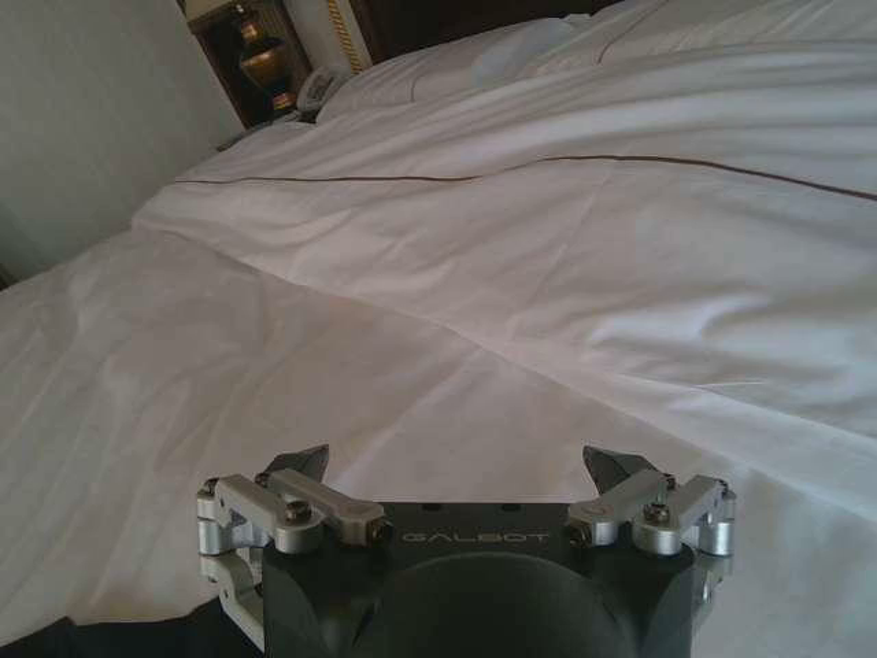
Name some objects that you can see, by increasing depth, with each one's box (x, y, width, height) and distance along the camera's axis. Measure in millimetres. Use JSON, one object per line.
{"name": "white duvet", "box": [0, 44, 877, 613], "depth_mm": 356}
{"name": "white pillow", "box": [318, 18, 258, 104], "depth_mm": 1236}
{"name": "white telephone", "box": [297, 66, 55, 48], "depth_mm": 2027}
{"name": "brass table lamp", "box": [236, 4, 60, 111], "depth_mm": 2137}

